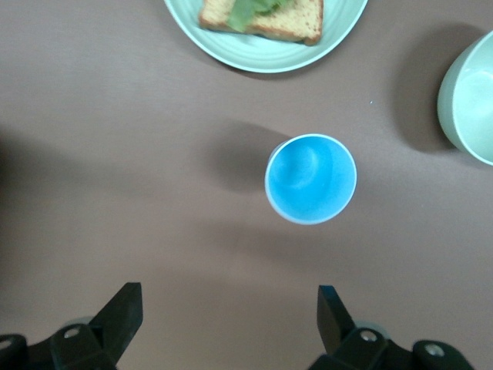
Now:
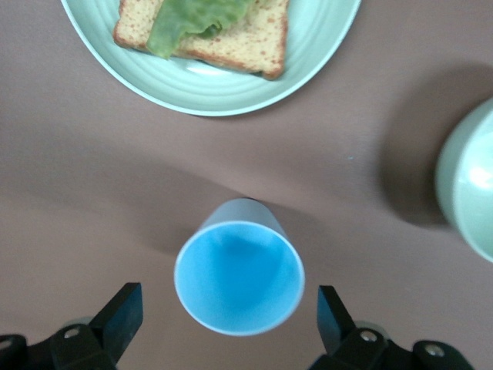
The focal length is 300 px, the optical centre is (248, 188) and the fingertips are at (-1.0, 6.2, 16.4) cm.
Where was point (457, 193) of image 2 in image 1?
[457, 114]
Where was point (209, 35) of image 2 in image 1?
[268, 13]
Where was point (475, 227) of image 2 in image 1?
[475, 142]
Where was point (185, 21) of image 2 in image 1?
[254, 3]
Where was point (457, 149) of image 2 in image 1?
[452, 83]
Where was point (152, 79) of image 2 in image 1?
[225, 51]
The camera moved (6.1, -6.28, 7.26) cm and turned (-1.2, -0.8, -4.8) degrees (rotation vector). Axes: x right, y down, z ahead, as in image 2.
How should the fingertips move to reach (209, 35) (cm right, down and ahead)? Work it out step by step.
Match in image 1: (268, 13)
Lens distortion: small
With the camera's turn undone = (268, 13) rotated by (1.2, 0.8, 4.8) degrees = (288, 7)
Parallax in x = 288 - 209 = 79 px
Pixels from centre = 288 - 248 = 40 px
Depth = (focal length * move right - pixels from centre * move ahead) / parallax = (300 * 6.1 - 40 * 7.26) / 79 = (1830 - 290.4) / 79 = 1539.6 / 79 = 19.5 cm
Right of the camera: about -2.6 cm
Down from the camera: about -10.1 cm
Offset = (right, down, depth) - fingertips = (-2.6, -10.1, 19.5) - (-1.0, 6.2, 16.4) = (-1.6, -16.3, 3.1) cm
Between the fingers? no
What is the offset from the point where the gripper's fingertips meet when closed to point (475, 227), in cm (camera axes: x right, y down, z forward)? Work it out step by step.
Match in image 1: (475, 142)
Lens distortion: small
With the camera's turn undone = (475, 142) rotated by (1.2, 0.8, 4.8) degrees = (486, 155)
Parallax in y = 155 - 227 = -72 px
Pixels from centre = 155 - 188 = -33 px
Depth = (focal length * move down - pixels from centre * move ahead) / parallax = (300 * (-6.28) - (-33) * 7.26) / (-72) = (-1884 - (-239.58)) / (-72) = -1644.42 / (-72) = 22.8 cm
Right of the camera: about 17.5 cm
Down from the camera: about 3.0 cm
Offset = (right, down, depth) - fingertips = (17.5, 3.0, 22.8) - (-1.0, 6.2, 16.4) = (18.5, -3.2, 6.4) cm
Between the fingers? no
